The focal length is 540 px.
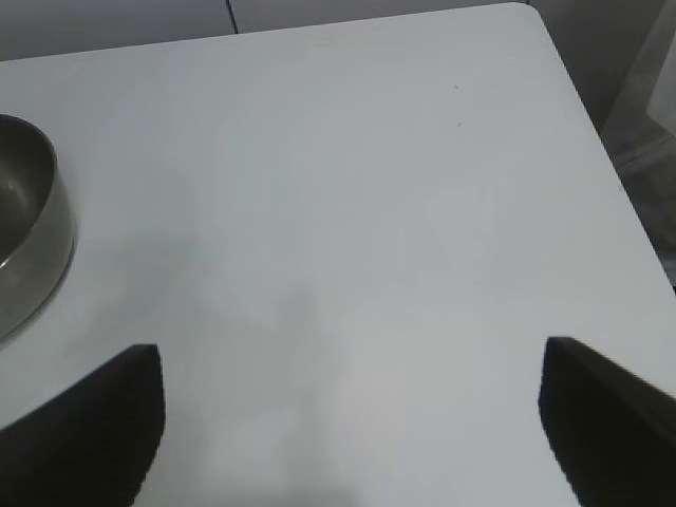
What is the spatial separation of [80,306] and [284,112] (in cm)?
25.8

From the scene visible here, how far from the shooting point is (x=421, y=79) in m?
0.552

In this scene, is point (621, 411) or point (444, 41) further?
point (444, 41)

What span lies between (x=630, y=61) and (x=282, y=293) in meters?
0.606

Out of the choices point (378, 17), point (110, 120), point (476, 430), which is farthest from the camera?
point (378, 17)

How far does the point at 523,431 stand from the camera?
13.03 inches

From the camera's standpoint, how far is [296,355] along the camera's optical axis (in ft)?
1.214

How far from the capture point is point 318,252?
1.397 feet

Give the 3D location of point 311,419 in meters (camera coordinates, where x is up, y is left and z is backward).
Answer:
(-0.112, 0.019, -0.341)

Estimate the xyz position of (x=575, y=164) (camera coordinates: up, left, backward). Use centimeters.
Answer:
(6.7, -20.0, -46.8)

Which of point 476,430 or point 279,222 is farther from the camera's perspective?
point 279,222

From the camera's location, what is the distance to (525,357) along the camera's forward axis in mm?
362

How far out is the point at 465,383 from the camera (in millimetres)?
352

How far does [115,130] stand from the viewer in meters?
0.529

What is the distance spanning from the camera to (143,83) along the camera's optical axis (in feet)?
1.879

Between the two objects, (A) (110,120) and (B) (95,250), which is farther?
(A) (110,120)

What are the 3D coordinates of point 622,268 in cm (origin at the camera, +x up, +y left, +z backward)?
(-2.0, -20.7, -40.2)

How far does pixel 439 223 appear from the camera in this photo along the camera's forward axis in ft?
1.438

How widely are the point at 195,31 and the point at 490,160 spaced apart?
1.311ft

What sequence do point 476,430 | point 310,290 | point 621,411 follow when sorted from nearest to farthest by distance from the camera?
point 621,411, point 476,430, point 310,290

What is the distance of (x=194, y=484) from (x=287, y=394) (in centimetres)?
7.4

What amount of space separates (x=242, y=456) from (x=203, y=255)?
0.165 m

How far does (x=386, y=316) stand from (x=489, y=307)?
0.074m
